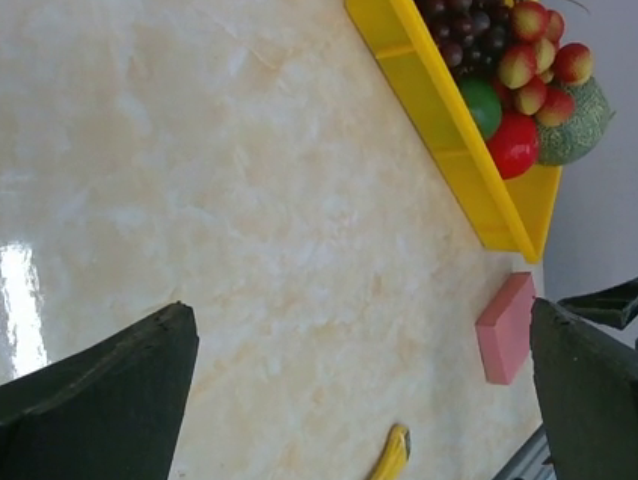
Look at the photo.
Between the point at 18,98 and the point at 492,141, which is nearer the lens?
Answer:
The point at 18,98.
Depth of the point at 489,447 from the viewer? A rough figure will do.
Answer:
69 cm.
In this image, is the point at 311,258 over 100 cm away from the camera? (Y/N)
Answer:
N.
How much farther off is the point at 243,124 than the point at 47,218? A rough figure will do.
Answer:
10 cm.
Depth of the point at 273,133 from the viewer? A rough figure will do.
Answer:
41 cm.
